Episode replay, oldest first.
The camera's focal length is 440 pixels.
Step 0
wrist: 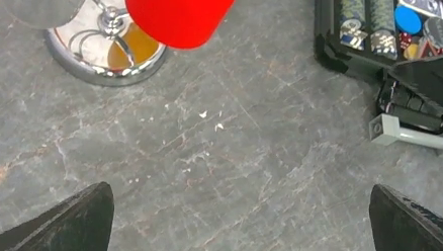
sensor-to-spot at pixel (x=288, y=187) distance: 0.542 m
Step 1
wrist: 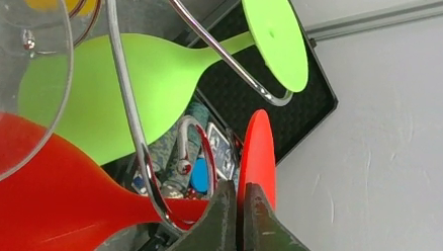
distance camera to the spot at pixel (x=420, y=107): 0.785 m
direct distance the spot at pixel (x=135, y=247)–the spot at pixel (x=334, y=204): 0.410 m
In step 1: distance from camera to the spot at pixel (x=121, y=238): 0.587 m
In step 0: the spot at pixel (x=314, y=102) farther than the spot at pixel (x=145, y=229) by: 0.143 m
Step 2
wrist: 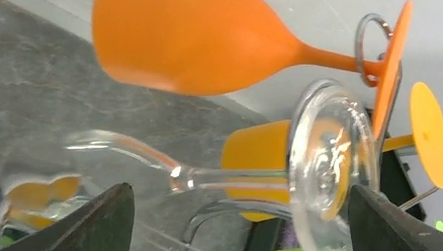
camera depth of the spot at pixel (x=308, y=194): 0.156 m
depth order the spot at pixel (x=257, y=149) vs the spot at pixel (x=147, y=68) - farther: the spot at pixel (x=257, y=149)
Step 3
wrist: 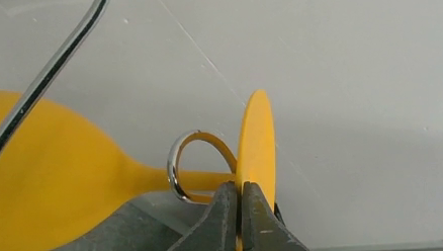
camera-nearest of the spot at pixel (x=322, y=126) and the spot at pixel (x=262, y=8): the spot at pixel (x=262, y=8)
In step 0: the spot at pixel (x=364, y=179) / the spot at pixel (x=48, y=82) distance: 0.416 m
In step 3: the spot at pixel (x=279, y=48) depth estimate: 0.367 m
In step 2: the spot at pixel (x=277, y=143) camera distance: 0.348 m
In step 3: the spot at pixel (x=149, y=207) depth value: 0.640 m
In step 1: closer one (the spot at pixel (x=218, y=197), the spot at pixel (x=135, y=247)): the spot at pixel (x=218, y=197)
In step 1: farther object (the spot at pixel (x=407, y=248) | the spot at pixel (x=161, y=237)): the spot at pixel (x=407, y=248)
